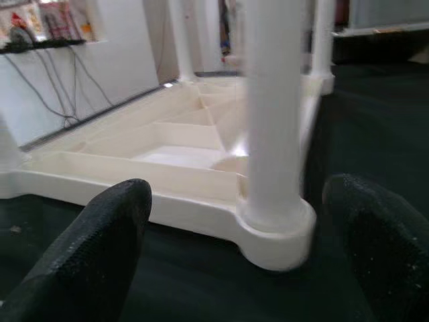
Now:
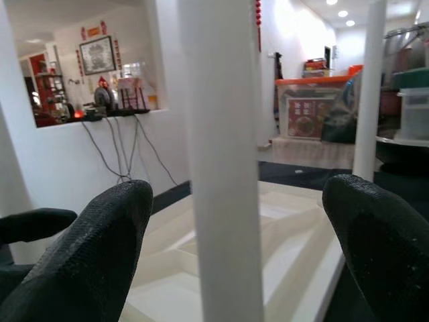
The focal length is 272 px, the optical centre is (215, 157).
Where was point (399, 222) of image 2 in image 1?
on the gripper
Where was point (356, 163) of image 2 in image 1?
[318, 37]
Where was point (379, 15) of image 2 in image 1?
out of view
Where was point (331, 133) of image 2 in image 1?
hidden
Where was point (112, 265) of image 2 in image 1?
on the gripper
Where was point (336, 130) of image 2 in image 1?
hidden
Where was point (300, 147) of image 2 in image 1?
hidden
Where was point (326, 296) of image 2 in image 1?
[306, 134]
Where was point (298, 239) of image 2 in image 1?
hidden
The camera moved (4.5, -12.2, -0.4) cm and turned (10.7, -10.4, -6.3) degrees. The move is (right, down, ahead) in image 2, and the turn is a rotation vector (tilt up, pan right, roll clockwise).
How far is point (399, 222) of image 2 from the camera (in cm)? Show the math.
Same point in image 1: it moves with the camera, so can't triangulate
Estimated depth: about 6.6 cm
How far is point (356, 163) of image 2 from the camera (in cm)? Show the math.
Same point in image 1: (318, 37)
Lens distortion: small
With the camera's turn undone = (318, 37) rotated by (-10.7, 10.4, 6.3) degrees = (381, 100)
Parallax in y = 100 - 163 = -63 px
Pixels from centre = 100 - 157 = -57 px
Depth = (focal length * move down - pixels from centre * move ahead) / parallax = (272 * (-12.2) - (-57) * (-0.4)) / (-63) = (-3318.4 - 22.8) / (-63) = -3341.2 / (-63) = 53.0 cm
